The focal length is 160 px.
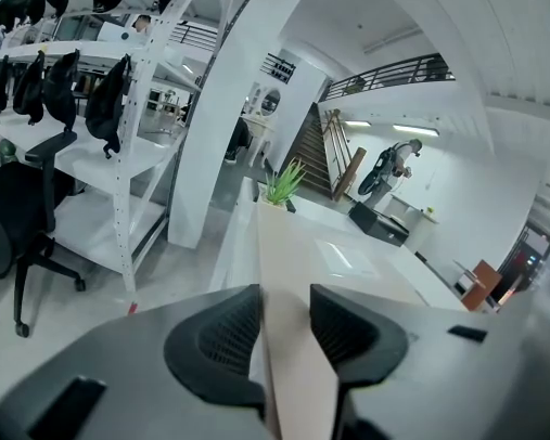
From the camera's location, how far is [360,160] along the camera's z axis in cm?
315.0

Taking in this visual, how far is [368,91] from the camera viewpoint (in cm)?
314.8

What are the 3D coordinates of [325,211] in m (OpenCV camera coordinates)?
(0.191, -0.029, 0.596)

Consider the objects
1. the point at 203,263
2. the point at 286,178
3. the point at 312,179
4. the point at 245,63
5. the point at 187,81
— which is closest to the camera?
the point at 286,178

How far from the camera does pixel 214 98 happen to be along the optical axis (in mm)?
727

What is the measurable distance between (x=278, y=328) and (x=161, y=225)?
1.268 meters

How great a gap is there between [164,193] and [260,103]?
298.3cm

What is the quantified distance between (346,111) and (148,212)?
5.786 metres

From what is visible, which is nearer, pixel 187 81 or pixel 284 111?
pixel 187 81

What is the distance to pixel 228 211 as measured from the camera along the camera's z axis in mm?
1750

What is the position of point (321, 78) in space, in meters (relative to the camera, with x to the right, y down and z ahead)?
(0.877, -2.725, 2.430)

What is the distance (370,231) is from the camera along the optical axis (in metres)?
0.559

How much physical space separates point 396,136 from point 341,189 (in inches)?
91.21

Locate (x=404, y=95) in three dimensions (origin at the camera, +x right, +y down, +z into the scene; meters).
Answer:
(2.625, -2.503, 2.228)

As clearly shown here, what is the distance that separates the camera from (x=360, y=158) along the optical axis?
10.267 ft

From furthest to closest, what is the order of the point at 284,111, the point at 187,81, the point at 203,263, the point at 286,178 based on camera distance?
the point at 284,111 > the point at 203,263 > the point at 187,81 > the point at 286,178

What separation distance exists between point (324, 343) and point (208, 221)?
155.9 centimetres

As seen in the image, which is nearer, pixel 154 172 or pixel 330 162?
pixel 154 172

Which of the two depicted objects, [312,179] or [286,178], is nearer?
[286,178]

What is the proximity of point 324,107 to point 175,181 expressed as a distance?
6.302m

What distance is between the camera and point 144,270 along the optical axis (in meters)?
0.865

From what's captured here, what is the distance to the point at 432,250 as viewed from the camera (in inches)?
97.19

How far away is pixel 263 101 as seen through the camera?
302.7 cm
